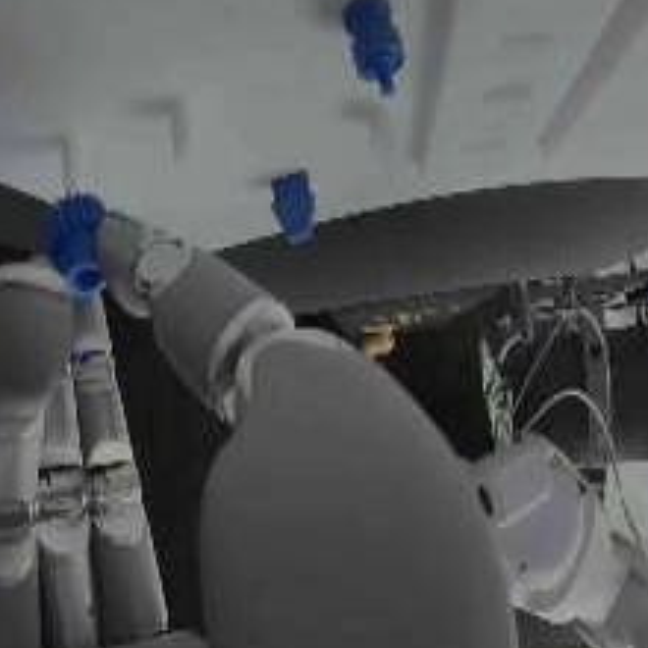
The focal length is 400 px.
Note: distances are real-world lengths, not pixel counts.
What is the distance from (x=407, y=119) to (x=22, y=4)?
0.459 ft

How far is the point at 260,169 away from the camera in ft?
0.595

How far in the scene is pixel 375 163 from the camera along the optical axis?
0.648ft

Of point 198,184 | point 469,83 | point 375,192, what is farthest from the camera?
point 375,192

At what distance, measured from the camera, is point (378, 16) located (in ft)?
0.329

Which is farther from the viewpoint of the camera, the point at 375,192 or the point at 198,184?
the point at 375,192

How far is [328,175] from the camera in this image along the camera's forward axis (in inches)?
7.93

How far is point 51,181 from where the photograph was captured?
133 millimetres

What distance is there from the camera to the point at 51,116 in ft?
0.335

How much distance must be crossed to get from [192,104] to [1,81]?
63 millimetres

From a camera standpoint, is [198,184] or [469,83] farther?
[198,184]

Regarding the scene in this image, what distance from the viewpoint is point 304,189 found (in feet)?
0.618

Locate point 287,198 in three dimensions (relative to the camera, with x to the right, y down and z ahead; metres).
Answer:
(-0.015, -0.047, 0.187)

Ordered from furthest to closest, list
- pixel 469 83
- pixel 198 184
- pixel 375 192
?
pixel 375 192 → pixel 198 184 → pixel 469 83

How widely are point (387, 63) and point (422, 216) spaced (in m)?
0.201

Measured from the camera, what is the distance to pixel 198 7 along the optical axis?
89mm

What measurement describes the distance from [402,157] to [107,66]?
0.139m

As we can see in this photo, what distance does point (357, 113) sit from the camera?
155 mm

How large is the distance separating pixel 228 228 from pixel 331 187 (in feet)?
0.222

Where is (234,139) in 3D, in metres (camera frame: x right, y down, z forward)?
(-0.032, -0.060, 0.153)

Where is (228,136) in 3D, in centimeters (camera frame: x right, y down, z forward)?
(-3.4, -6.0, 15.0)

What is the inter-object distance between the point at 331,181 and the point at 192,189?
0.232 ft
